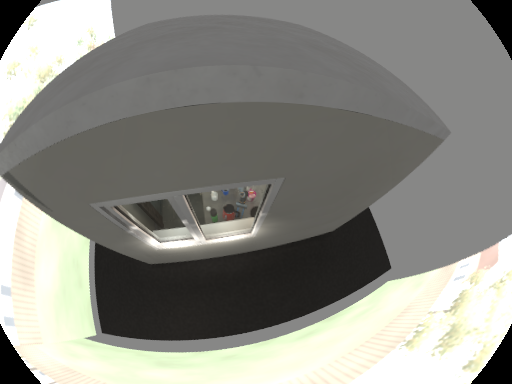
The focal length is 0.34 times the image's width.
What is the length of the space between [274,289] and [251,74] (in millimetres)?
2854

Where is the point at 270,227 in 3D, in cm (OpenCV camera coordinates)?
(14.6, 35.6, 171.4)

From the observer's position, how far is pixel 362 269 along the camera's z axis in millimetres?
2814

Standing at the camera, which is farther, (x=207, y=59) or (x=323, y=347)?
(x=323, y=347)

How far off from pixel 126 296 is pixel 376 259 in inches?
194.05

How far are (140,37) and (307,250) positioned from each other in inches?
140.75

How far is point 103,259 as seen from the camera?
7.125ft

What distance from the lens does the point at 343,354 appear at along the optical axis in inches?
41.44

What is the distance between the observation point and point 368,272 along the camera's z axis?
2788 millimetres

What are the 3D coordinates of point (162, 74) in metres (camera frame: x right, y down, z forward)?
(-0.234, -0.294, 0.320)

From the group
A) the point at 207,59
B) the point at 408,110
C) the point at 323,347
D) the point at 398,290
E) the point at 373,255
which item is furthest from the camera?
the point at 373,255

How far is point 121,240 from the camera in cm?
120.5

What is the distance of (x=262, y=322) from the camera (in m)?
2.194

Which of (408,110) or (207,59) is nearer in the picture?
(207,59)

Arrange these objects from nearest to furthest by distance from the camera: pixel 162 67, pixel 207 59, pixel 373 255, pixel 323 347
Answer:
pixel 162 67, pixel 207 59, pixel 323 347, pixel 373 255

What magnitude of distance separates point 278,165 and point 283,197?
14.94 inches

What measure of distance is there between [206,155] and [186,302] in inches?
102.10

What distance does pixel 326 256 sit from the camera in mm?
2891

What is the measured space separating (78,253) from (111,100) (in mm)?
3595

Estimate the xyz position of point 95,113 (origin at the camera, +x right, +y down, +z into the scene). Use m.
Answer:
(-0.475, -0.232, 0.318)

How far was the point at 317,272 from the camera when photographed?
2.721 metres

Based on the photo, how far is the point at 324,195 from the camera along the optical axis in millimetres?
1295

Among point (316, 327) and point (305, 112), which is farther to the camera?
point (316, 327)
